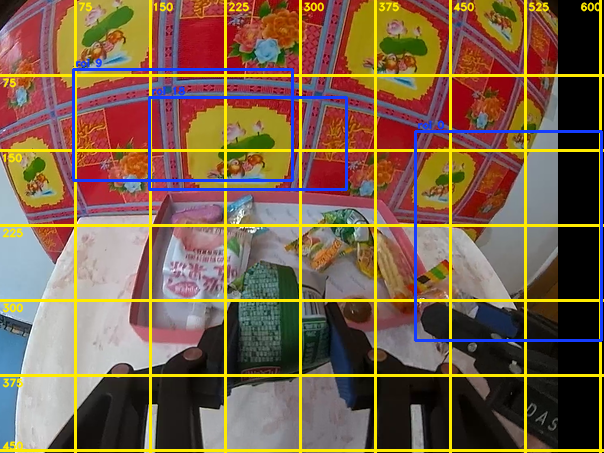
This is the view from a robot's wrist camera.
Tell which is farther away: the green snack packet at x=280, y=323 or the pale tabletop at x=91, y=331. the pale tabletop
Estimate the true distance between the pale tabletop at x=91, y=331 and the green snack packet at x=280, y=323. 19.2 cm
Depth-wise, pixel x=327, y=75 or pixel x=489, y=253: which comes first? pixel x=327, y=75
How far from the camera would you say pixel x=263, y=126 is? 24.0 cm
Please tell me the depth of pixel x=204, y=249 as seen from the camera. 20.2 cm
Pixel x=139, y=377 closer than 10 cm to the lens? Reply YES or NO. YES
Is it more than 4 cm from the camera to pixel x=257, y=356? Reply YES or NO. YES
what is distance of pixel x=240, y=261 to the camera 20.4 cm
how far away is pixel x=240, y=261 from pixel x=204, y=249 3.3 cm
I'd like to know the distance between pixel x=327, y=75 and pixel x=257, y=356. 24.0 cm
